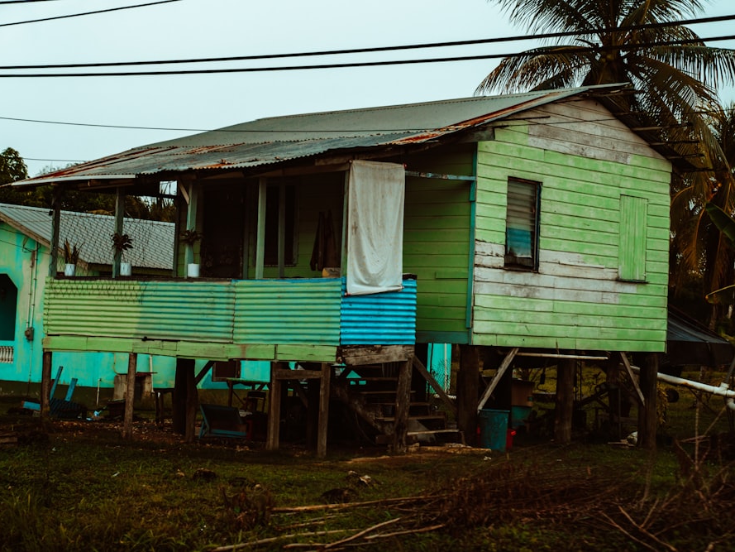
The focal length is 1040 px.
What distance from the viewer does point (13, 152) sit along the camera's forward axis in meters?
37.5

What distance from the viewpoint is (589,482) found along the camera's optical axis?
10002mm

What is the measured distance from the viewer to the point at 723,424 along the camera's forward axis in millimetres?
22628

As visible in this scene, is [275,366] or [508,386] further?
[508,386]

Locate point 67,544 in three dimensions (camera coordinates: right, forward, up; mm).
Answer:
(-2702, 9390, -2412)

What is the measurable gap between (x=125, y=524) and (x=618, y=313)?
10.7m

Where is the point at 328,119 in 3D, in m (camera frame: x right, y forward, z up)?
(-0.76, 20.25, 3.04)

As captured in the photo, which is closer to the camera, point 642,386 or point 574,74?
point 642,386

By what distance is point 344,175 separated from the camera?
52.8 feet

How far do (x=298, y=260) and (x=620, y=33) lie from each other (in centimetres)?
1146

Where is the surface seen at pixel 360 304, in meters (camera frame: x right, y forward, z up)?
(-0.09, 14.70, -0.41)

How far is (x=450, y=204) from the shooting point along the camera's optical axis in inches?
636

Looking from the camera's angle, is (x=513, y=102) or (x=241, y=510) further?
(x=513, y=102)

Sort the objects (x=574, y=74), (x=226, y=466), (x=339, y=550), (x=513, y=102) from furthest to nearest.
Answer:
(x=574, y=74) → (x=513, y=102) → (x=226, y=466) → (x=339, y=550)

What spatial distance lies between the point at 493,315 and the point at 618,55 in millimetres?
11017

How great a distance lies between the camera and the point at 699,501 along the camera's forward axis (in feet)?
30.6

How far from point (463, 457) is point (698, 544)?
6271 millimetres

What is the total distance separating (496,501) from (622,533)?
1.20 metres

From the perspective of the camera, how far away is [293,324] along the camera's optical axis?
48.6ft

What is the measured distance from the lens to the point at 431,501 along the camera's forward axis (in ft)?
32.2

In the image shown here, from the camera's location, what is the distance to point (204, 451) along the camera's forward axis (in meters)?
15.3

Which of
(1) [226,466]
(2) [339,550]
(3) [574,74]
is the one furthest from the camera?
(3) [574,74]

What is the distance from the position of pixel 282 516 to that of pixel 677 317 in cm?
1451
